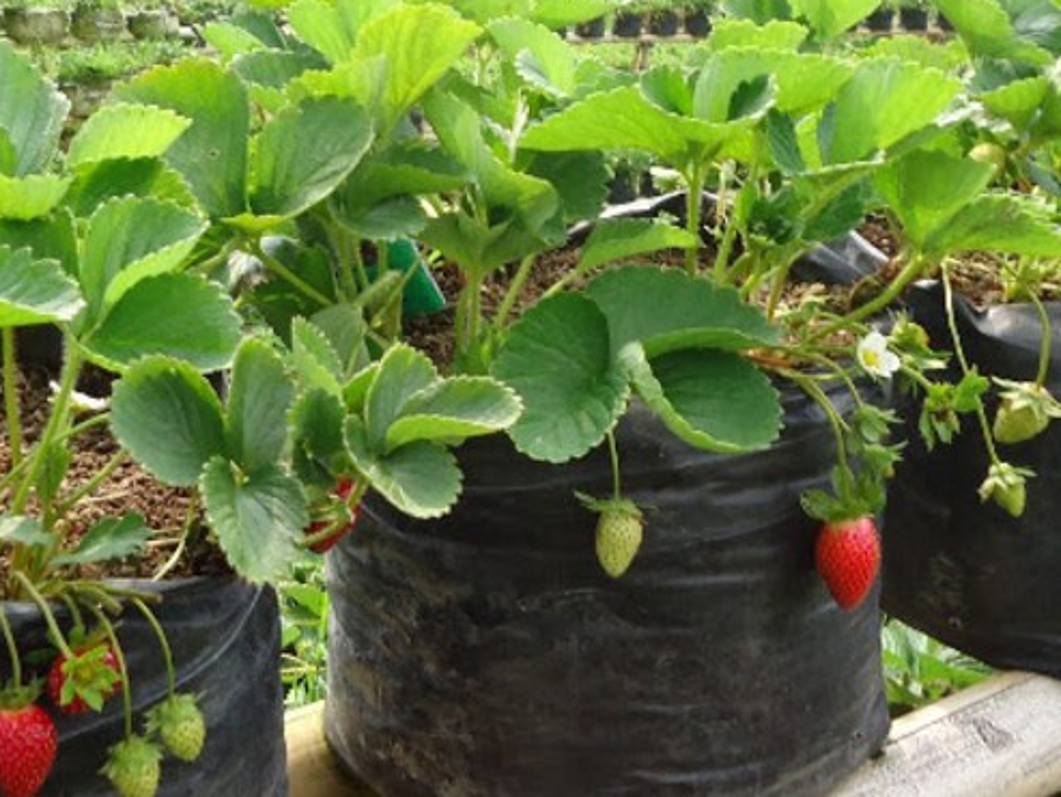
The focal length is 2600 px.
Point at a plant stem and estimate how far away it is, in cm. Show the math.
Pixel: (11, 395)
Edge pixels: (7, 328), (13, 462)
Size in the image = √((13 - 7)² + (462 - 328)²) = 134 px
Physical size ≈ 5.3 cm
Depth = focal length · physical size / size in the image = 2600 · 5.3 / 134 = 102.8 cm
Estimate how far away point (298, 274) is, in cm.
105.4
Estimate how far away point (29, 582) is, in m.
1.01
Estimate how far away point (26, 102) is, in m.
1.03
